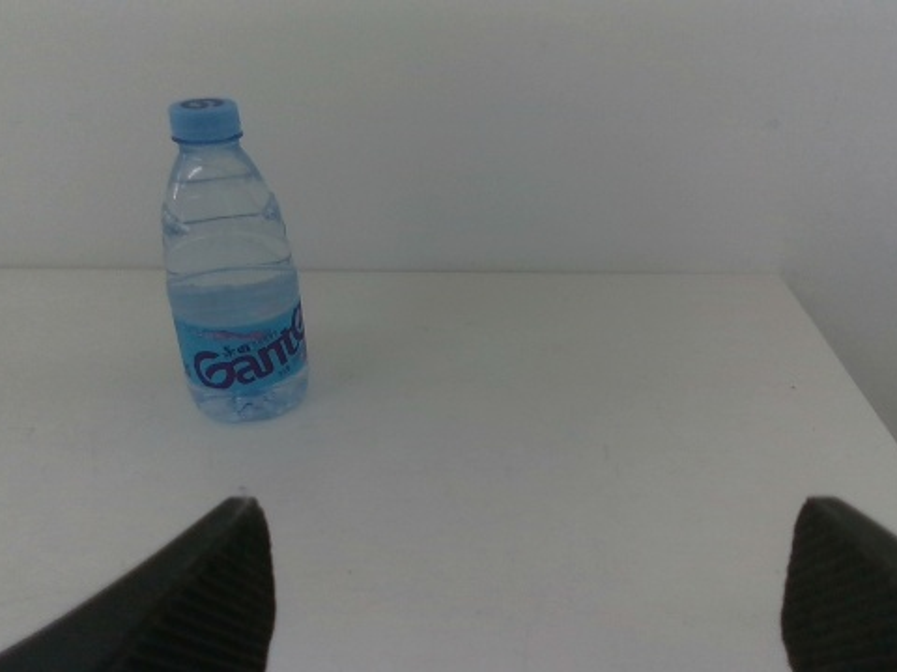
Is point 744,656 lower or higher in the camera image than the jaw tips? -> Lower.
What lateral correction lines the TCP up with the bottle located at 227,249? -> 13 centimetres to the left.
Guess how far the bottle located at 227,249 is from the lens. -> 42 centimetres.
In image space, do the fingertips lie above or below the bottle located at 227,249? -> Below.
